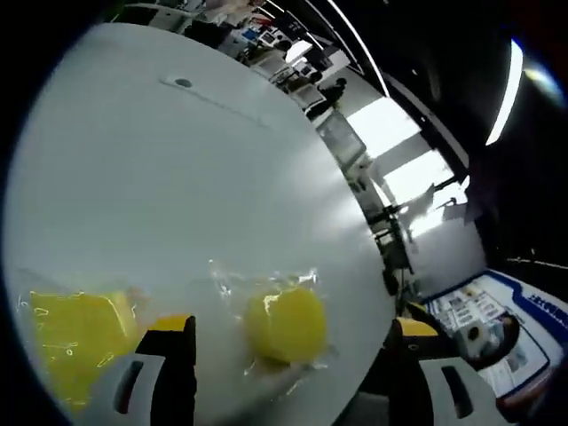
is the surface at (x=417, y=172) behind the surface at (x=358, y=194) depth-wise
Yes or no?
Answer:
Yes
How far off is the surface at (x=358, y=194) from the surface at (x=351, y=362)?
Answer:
1623 millimeters or so.
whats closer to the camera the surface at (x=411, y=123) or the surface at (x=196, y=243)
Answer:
The surface at (x=196, y=243) is closer to the camera.
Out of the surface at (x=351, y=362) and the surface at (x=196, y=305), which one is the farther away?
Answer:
The surface at (x=351, y=362) lies farther out.
